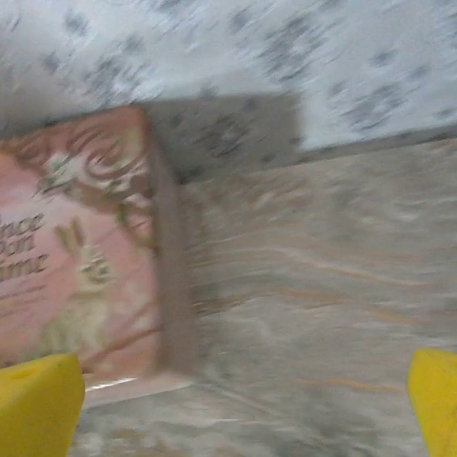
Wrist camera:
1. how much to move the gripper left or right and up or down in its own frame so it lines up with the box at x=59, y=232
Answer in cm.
left 10.6 cm, down 2.2 cm
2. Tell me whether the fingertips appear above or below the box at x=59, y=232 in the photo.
below
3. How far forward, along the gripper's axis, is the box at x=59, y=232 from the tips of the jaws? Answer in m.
0.125 m
